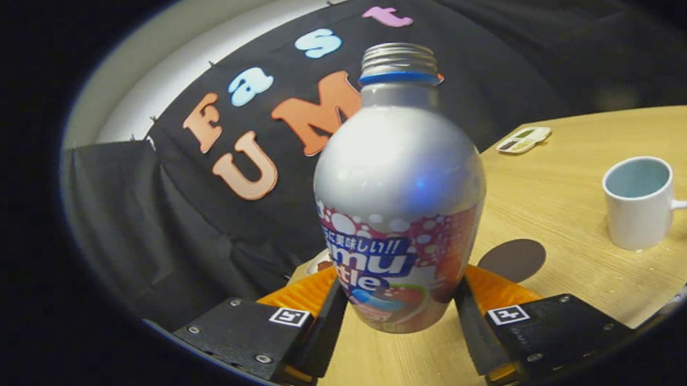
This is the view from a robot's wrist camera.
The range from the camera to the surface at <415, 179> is 6.6 cm.
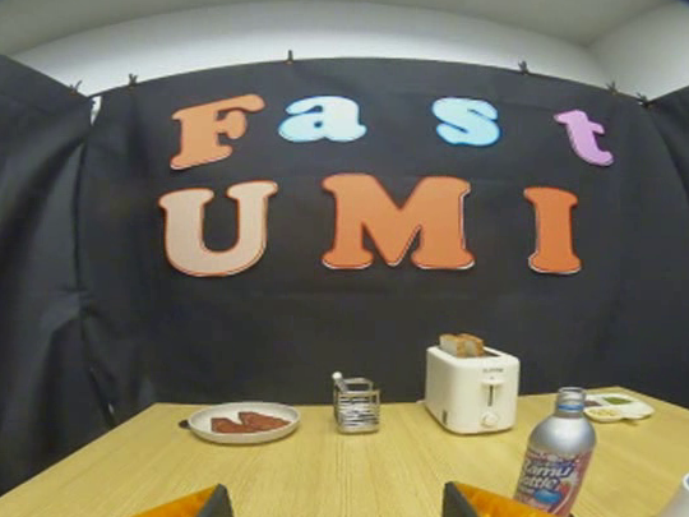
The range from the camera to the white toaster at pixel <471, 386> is 62.2 cm.
